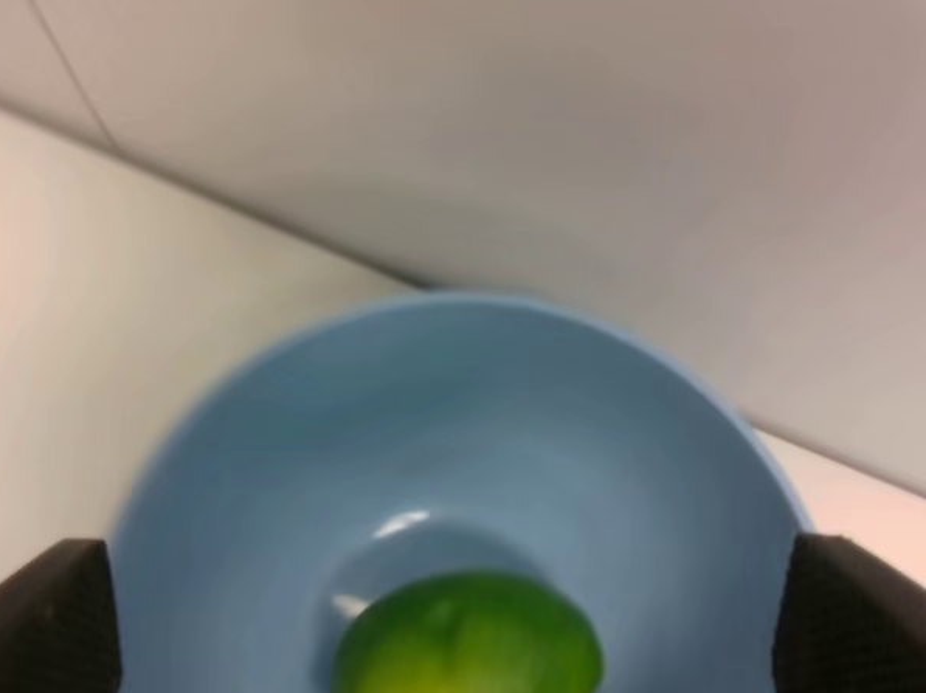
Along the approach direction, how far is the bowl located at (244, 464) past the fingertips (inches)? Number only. 6.5
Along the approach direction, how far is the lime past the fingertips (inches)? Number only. 4.0
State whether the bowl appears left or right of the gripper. left
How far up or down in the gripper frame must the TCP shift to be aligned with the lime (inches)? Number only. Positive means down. 3.5
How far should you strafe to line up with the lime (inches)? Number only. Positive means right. 0.2
